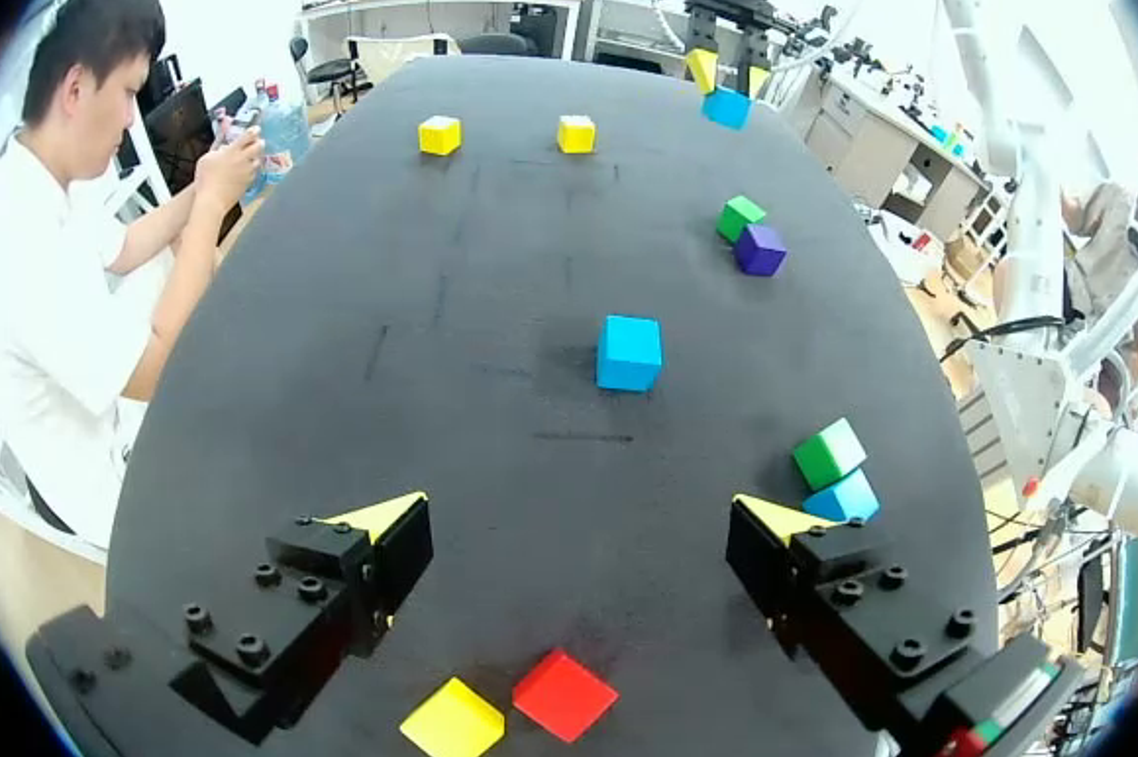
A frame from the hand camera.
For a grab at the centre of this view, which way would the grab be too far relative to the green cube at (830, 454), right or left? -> Left
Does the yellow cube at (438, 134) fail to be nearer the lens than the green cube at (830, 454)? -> Yes
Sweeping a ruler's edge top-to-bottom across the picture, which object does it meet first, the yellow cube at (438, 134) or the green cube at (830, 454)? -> The yellow cube
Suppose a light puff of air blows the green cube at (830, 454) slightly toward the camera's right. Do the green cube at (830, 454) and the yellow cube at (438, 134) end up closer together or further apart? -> Further apart
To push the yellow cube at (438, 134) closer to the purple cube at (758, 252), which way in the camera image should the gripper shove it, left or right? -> Right
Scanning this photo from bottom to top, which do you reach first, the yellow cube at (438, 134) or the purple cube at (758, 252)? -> The purple cube
